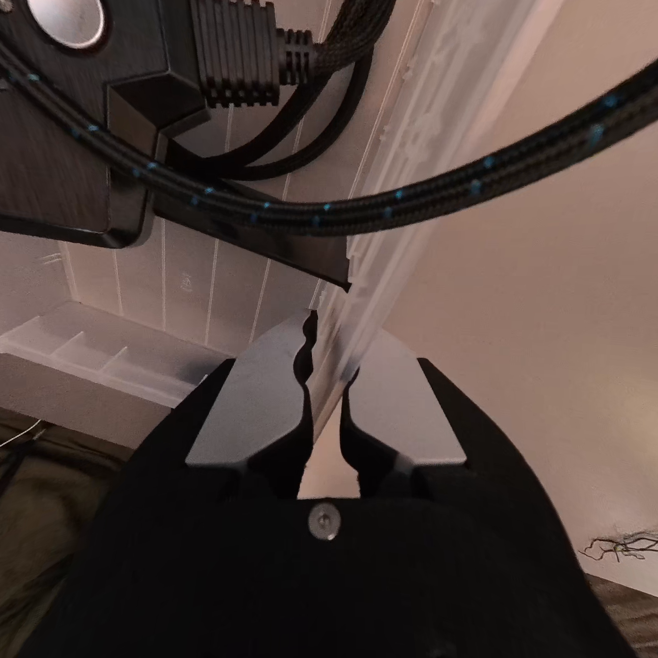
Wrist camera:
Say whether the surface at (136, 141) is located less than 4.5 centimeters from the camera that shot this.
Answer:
No
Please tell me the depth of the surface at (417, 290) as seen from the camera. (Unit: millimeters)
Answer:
About 176 millimeters
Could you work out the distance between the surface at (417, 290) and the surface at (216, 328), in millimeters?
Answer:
About 150 millimeters
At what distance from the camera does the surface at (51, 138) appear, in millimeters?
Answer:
About 66 millimeters
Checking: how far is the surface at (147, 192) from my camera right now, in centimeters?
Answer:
About 8.2 centimeters
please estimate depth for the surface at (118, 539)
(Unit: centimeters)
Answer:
About 5.1 centimeters
